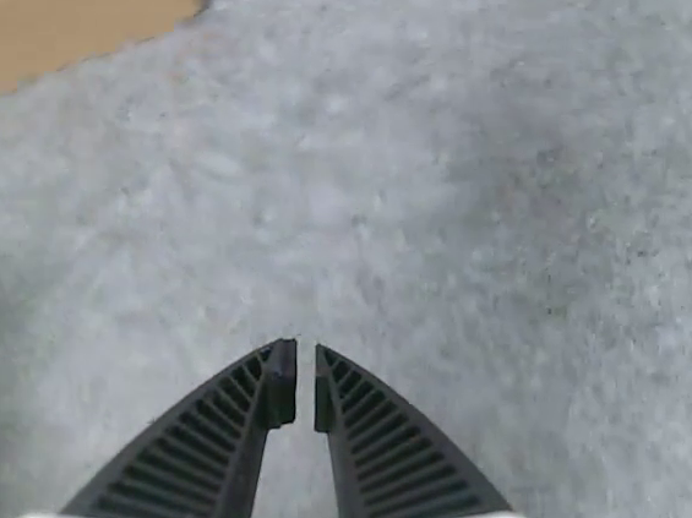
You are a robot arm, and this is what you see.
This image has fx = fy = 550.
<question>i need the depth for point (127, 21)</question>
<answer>Roughly 0.27 meters.</answer>
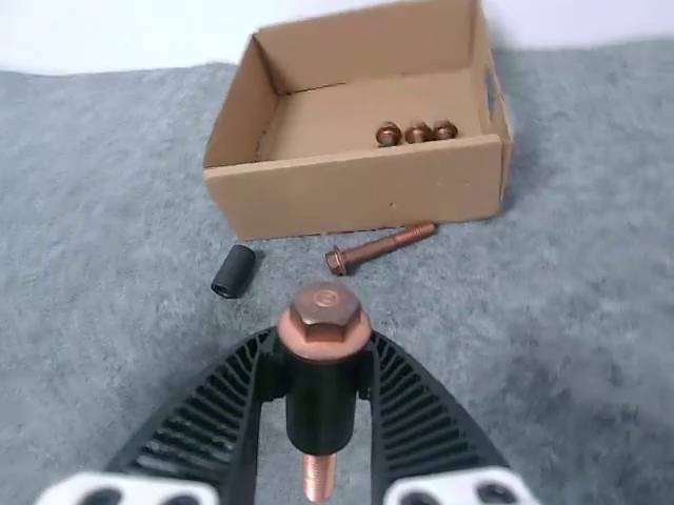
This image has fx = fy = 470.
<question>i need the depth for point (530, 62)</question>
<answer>Roughly 0.39 meters.</answer>
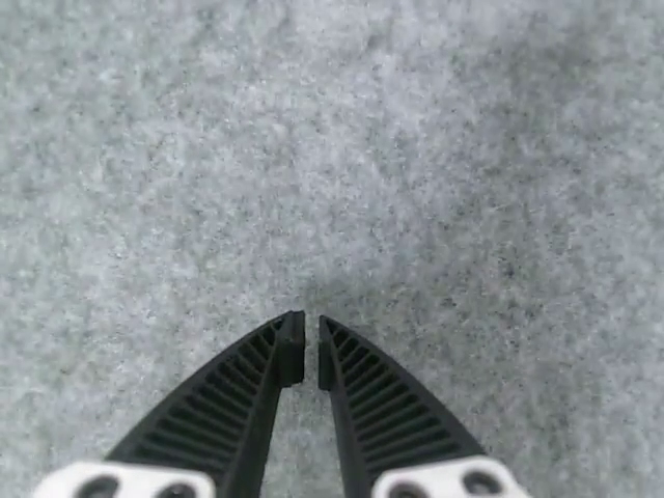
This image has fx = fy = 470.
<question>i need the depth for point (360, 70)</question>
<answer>Roughly 0.14 meters.</answer>
